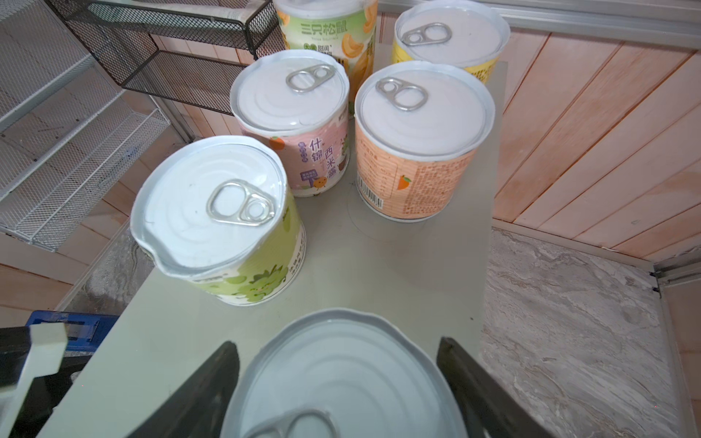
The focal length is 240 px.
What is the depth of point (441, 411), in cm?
6.6
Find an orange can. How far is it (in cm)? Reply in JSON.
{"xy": [421, 113], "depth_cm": 13.7}
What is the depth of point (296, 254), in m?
0.149
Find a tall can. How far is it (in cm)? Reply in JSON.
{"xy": [328, 30], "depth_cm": 16.1}
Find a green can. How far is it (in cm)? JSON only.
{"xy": [212, 212], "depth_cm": 11.7}
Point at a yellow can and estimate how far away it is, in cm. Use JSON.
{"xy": [451, 37], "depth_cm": 16.6}
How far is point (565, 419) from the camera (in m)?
0.386
